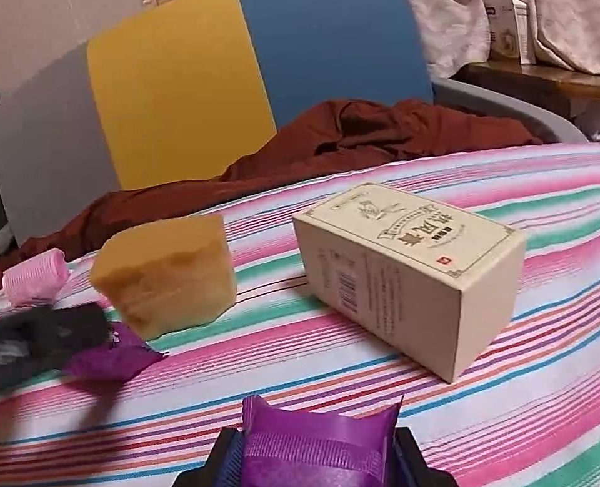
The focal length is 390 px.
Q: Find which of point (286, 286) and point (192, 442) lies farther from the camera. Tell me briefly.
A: Point (286, 286), it's more distant.
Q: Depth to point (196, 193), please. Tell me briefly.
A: Estimated at 38.3 cm.
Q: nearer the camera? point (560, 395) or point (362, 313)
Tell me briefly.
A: Point (560, 395) is closer to the camera.
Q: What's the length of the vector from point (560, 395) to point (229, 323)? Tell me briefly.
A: About 16.9 cm, straight-line.
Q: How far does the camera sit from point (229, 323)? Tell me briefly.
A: Looks like 20.6 cm.
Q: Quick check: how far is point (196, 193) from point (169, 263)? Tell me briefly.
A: Roughly 21.2 cm in a straight line.
